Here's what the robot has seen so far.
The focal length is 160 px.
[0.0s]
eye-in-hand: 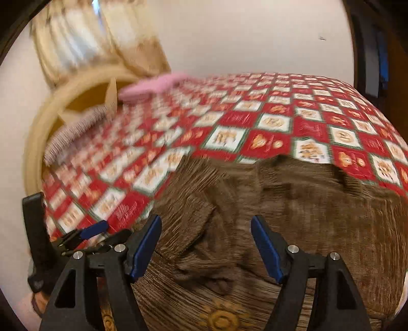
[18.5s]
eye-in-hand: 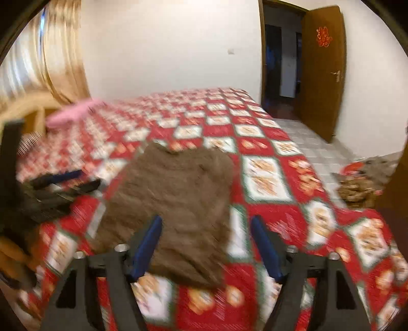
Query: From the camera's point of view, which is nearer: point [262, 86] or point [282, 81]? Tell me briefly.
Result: Going with point [262, 86].
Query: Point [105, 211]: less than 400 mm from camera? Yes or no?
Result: Yes
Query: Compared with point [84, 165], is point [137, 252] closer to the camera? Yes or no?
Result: Yes
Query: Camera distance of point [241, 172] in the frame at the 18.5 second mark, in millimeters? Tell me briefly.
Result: 321 mm or so.
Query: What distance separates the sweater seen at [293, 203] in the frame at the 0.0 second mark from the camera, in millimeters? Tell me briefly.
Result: About 178 mm.
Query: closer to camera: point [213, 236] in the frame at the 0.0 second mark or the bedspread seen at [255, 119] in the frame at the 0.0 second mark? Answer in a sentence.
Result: Point [213, 236] in the frame at the 0.0 second mark sits closer.
